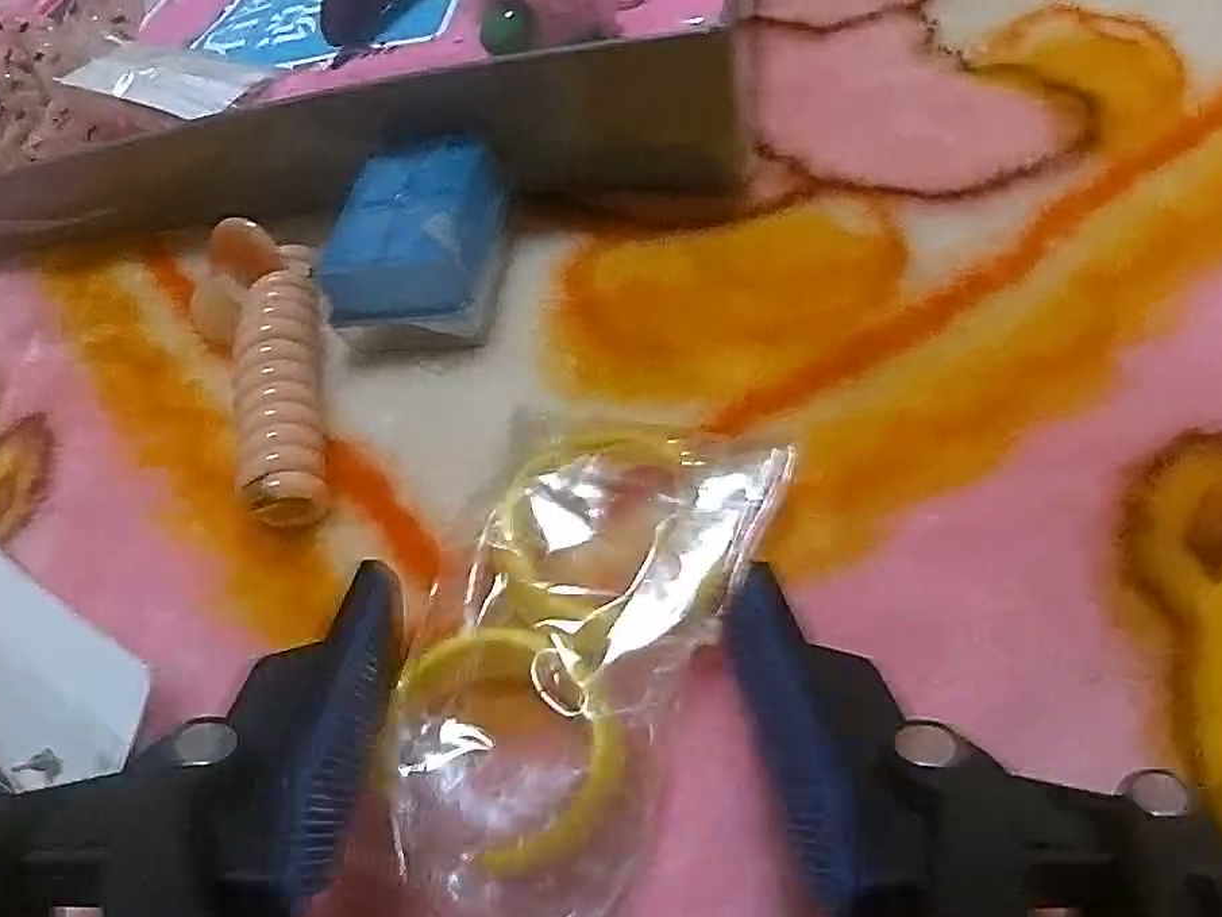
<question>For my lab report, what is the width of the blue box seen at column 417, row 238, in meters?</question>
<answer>0.03 meters</answer>
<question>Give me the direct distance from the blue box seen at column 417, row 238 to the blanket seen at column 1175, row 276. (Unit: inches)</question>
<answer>6 inches</answer>
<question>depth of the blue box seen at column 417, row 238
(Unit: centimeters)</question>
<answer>16 centimeters</answer>
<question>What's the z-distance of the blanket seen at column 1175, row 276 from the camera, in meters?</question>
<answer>0.13 meters</answer>
